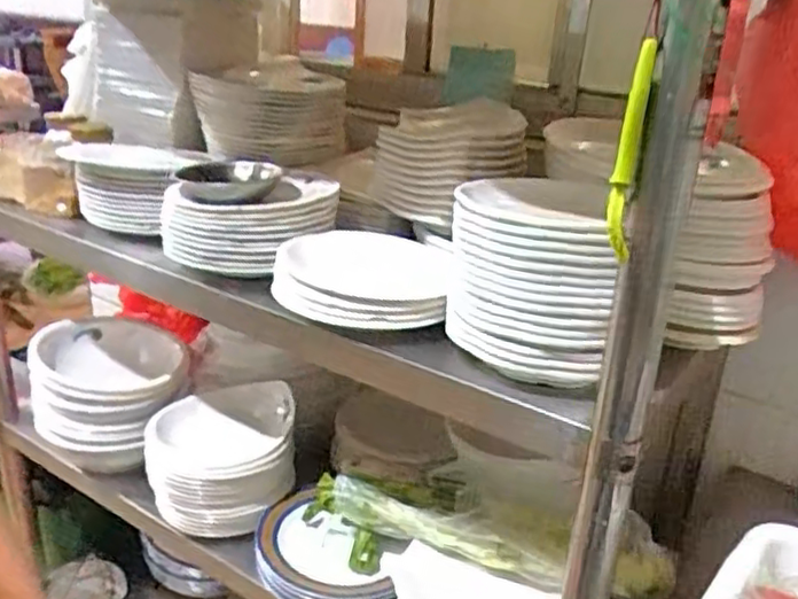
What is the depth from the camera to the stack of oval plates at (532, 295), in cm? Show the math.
Edge pixels: (531, 177), (531, 383)
True size parallel to the image plane ≈ 20.4 cm
Apparent size = 383 - 177 = 206 px
Focal length ≈ 740 px
Depth = focal length * true size / apparent size = 740 * 20.4 / 206 = 73.3 cm
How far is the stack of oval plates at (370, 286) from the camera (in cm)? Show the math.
Edge pixels: (272, 272), (448, 286)
True size parallel to the image plane ≈ 20.1 cm
Apparent size = sqrt((448 - 272)^2 + (286 - 272)^2) = 177 px
Depth = focal length * true size / apparent size = 740 * 20.1 / 177 = 84.0 cm
